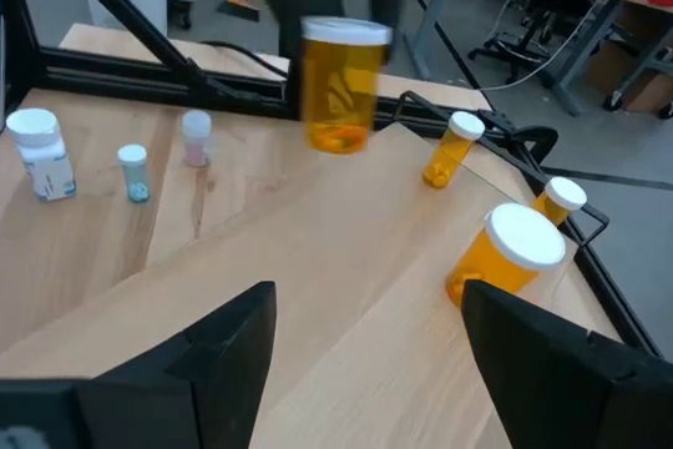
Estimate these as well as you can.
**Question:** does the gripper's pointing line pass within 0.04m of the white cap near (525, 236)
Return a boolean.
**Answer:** False

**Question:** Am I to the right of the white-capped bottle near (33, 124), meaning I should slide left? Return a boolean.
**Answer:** True

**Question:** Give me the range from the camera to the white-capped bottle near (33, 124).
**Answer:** 0.364m.

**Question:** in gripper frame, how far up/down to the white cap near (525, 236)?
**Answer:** 0.028m down.

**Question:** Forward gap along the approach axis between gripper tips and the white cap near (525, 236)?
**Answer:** 0.111m.

